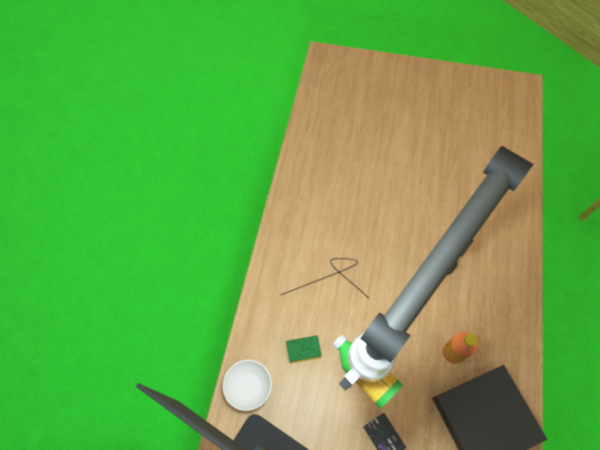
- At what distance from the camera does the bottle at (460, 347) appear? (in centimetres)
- About 123 cm from the camera.
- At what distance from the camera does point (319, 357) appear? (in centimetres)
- About 134 cm from the camera.
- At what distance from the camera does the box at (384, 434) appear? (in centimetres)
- About 124 cm from the camera.
